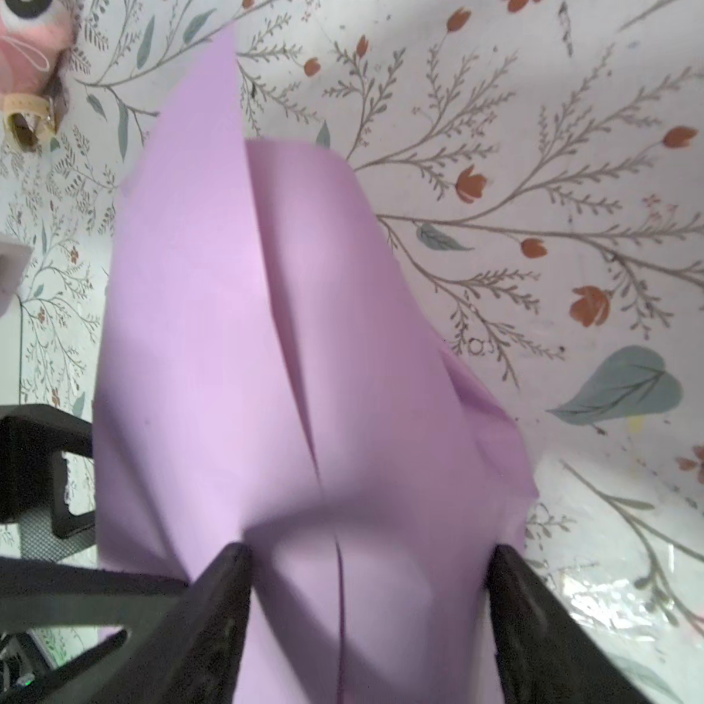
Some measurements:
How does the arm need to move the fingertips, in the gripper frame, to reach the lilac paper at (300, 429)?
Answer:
Left: 1.3 cm, up: 3.6 cm, forward: 0.3 cm
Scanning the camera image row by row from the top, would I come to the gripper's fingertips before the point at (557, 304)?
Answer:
No
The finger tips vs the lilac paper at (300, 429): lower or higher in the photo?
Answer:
Lower
